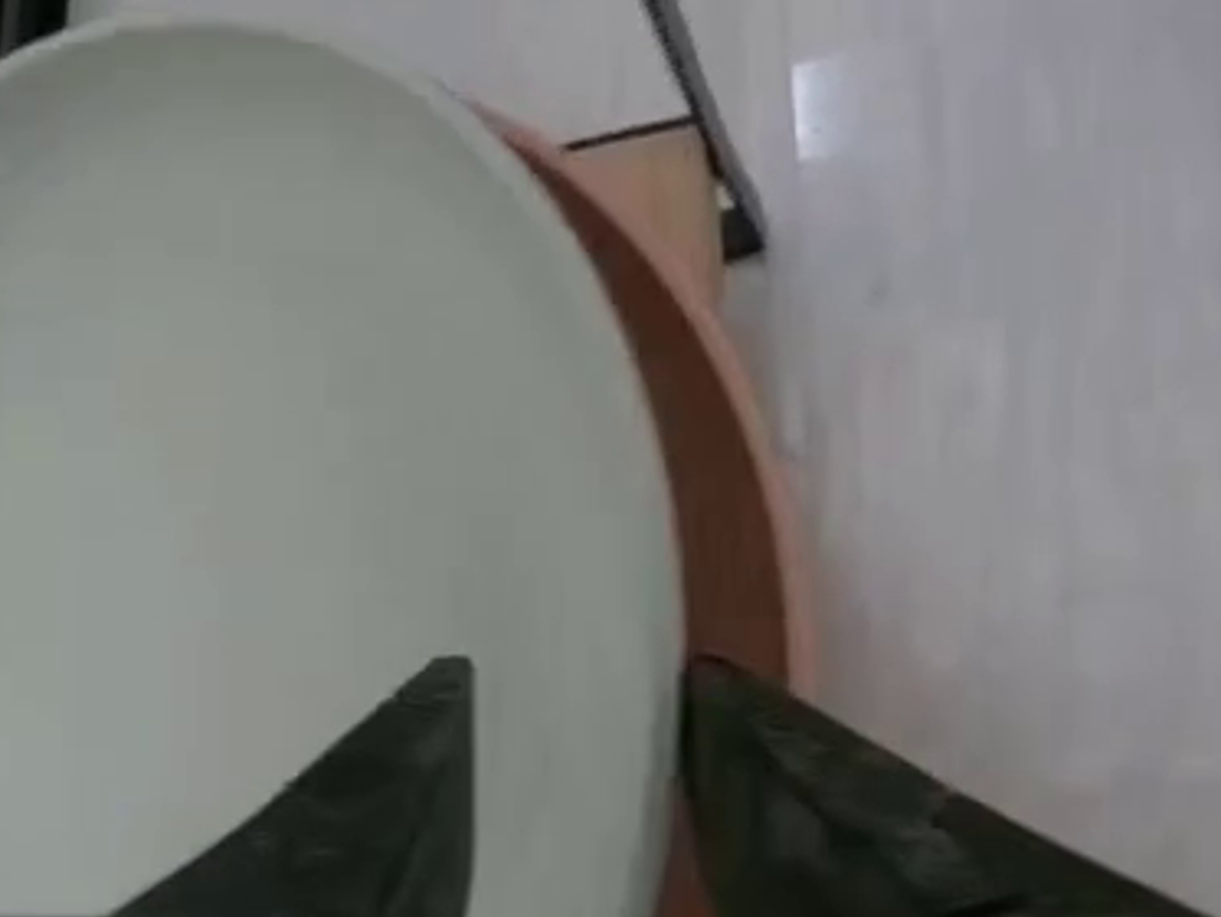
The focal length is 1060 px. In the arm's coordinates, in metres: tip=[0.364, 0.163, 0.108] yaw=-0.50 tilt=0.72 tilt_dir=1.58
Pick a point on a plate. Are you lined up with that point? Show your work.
Plate: at (142, 345)
Where the gripper would land, going straight down: (766, 770)
Gap right in the picture ≈ -0.075 m
Gap up in the picture ≈ 0.062 m
Picture right, in the arm's axes = (cos(yaw), sin(yaw)) = (cos(-0.50), sin(-0.50)) = (0.878, -0.479)
Picture up, in the arm's axes = (-sin(yaw), cos(yaw)) = (0.479, 0.878)
Move = gap right × picture right + gap up × picture up = -0.075 × (0.878, -0.479) + 0.062 × (0.479, 0.878) = (-0.036, 0.090) m
Target = tip + move = (0.364, 0.163) + (-0.036, 0.090) = (0.328, 0.253) m
Distance to move = √((-0.036)² + 0.090²) = 0.097 m
Lined up (within 0.02 m)? 0.097 ≥ 0.02, so no
